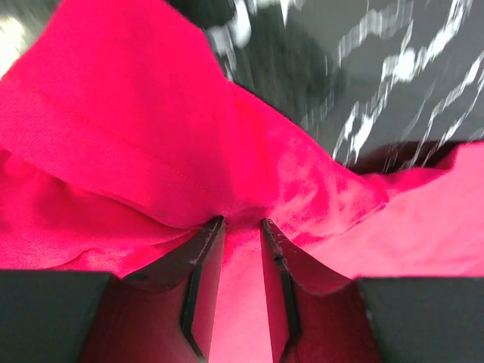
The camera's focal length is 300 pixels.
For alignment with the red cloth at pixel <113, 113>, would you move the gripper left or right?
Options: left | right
left

